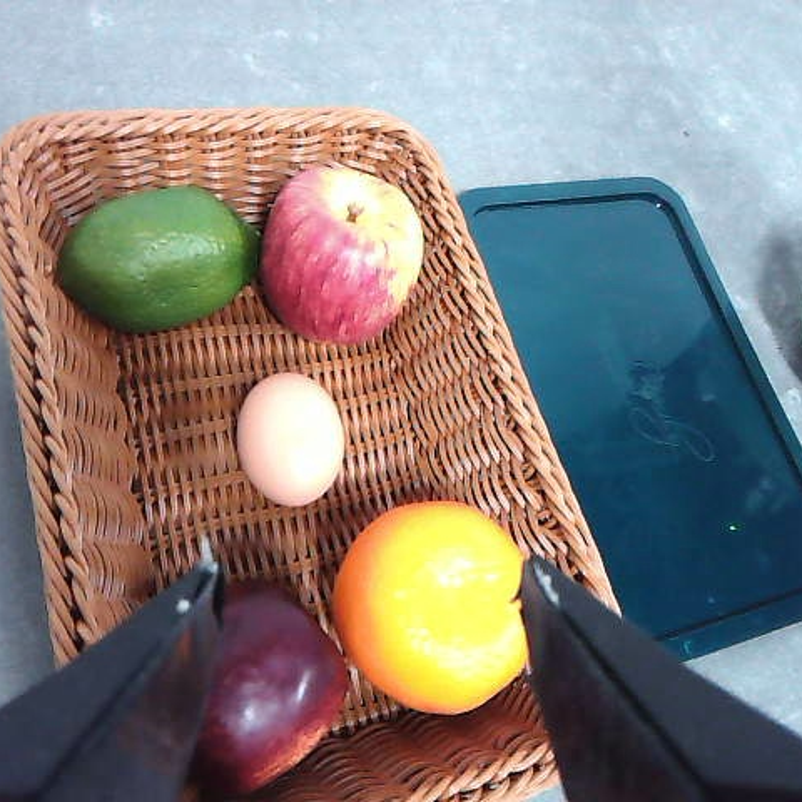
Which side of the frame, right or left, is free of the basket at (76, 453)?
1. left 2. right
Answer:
2. right
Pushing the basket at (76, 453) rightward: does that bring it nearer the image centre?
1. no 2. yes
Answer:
2. yes
